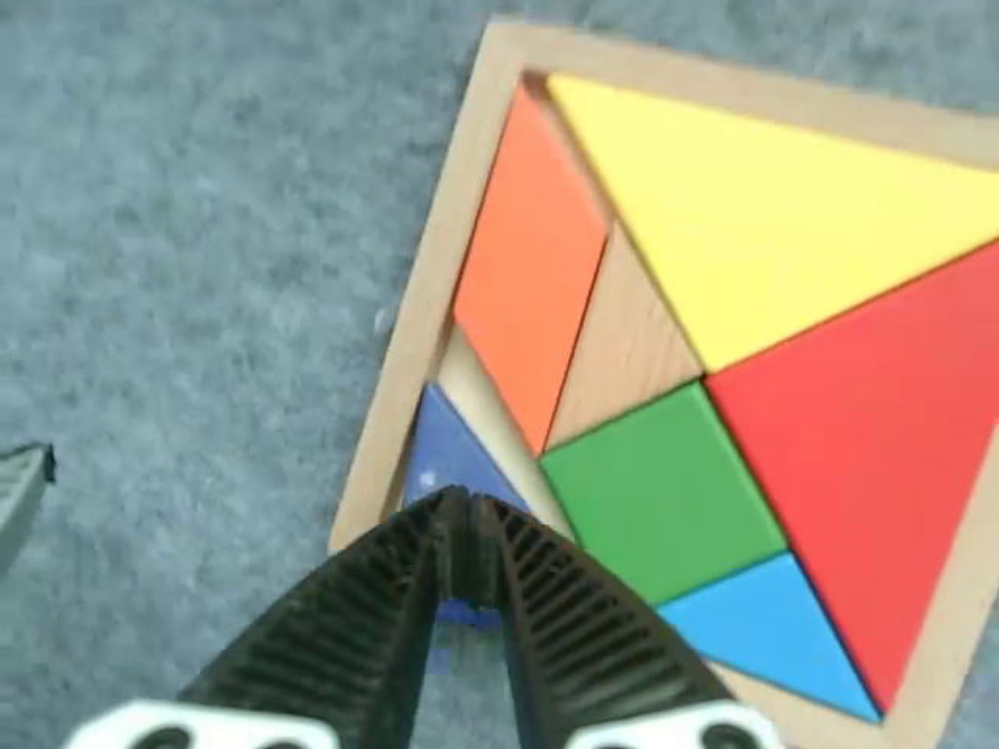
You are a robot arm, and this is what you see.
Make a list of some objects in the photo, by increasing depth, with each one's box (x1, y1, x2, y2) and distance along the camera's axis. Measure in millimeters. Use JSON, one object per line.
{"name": "red triangle block", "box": [707, 242, 999, 710], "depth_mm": 125}
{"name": "yellow triangle block", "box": [548, 75, 999, 371], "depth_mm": 130}
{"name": "wooden puzzle tray", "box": [331, 20, 999, 749], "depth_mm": 130}
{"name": "green square block", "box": [542, 382, 787, 605], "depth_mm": 131}
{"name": "orange parallelogram block", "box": [454, 86, 607, 456], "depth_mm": 140}

